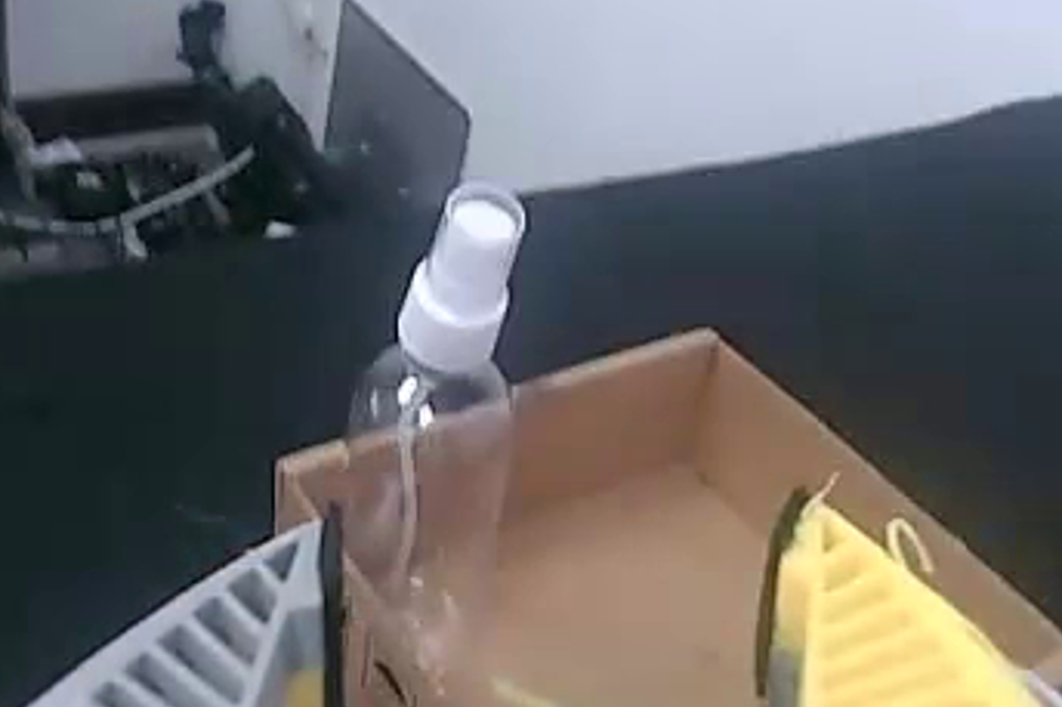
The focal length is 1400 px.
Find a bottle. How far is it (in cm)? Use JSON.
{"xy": [430, 409], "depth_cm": 34.4}
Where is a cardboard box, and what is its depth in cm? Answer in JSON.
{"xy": [662, 455], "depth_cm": 46.3}
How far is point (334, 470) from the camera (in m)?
0.370
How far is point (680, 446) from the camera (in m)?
0.467
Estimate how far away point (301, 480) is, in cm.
36.7
